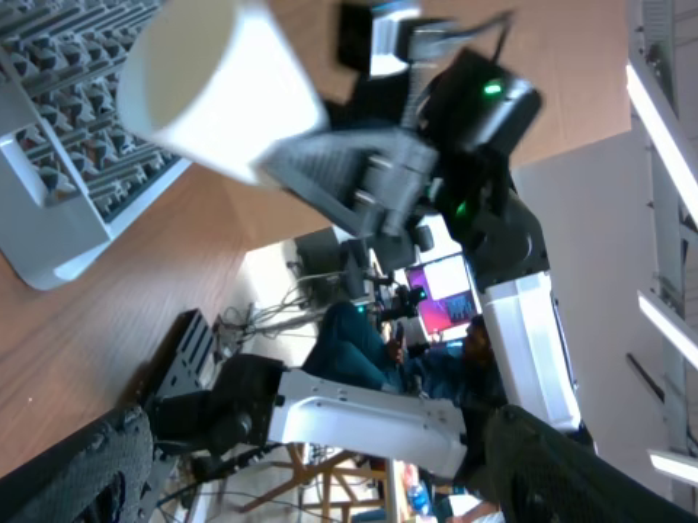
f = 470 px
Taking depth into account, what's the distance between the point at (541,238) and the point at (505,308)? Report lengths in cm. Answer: ~6.3 centimetres
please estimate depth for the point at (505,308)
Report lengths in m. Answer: ~0.391 metres
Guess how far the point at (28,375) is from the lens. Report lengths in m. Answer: ~0.383 metres
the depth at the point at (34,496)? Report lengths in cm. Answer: ~5.8 centimetres
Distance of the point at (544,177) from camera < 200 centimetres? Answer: no
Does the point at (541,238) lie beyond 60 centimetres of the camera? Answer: no
